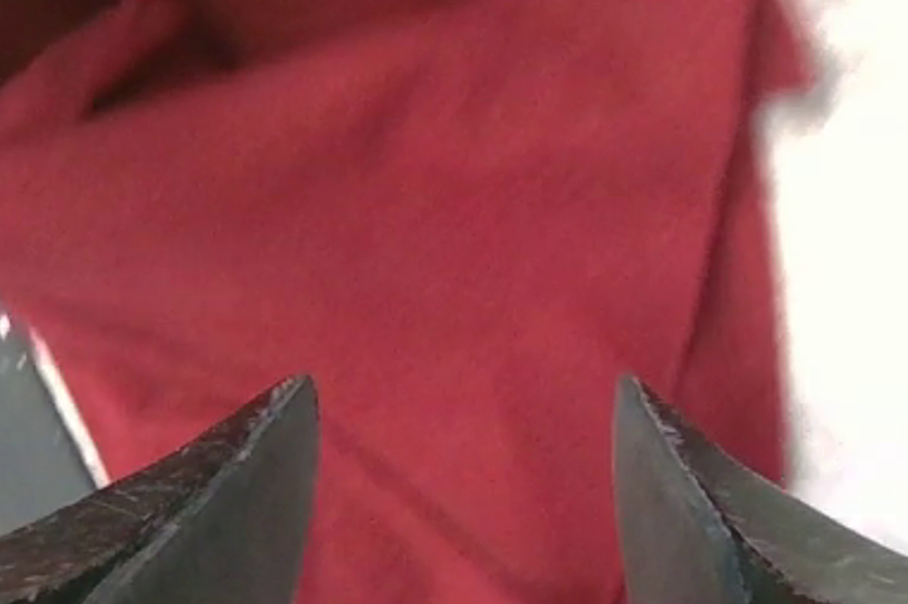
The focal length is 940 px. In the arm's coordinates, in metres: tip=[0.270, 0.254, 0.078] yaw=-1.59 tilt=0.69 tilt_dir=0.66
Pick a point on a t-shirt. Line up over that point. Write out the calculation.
T-shirt: at (428, 194)
Going straight down, the gripper lands at: (604, 283)
Gap right in the image ≈ -0.035 m
Gap up in the image ≈ 0.018 m
Image right, in the arm's axes = (cos(yaw), sin(yaw)) = (cos(-1.59), sin(-1.59)) = (-0.019, -1.000)
Image up, in the arm's axes = (-sin(yaw), cos(yaw)) = (1.000, -0.019)
Move = gap right × image right + gap up × image up = -0.035 × (-0.019, -1.000) + 0.018 × (1.000, -0.019) = (0.019, 0.035) m
New position = tip + move = (0.270, 0.254) + (0.019, 0.035) = (0.289, 0.289) m
Length of the move = √(0.019² + 0.035²) = 0.040 m
Lined up before moving (within 0.02 m)? 0.040 ≥ 0.02, so no
